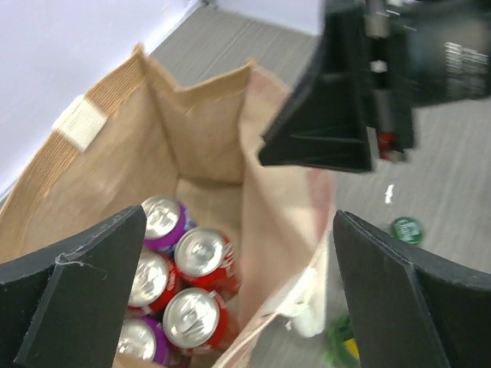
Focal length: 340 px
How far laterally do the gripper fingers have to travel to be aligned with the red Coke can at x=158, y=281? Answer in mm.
left: 85 millimetres

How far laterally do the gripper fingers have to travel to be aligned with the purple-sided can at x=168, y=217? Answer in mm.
left: 84 millimetres

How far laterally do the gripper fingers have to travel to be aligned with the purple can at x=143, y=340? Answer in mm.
left: 93 millimetres

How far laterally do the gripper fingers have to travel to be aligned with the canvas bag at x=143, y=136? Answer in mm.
left: 112 millimetres

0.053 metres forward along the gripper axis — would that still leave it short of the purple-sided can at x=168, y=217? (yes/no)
yes

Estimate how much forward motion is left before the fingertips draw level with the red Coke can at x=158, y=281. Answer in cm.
5.3 centimetres

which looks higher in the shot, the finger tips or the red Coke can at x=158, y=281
the finger tips

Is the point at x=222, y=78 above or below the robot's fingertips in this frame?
above

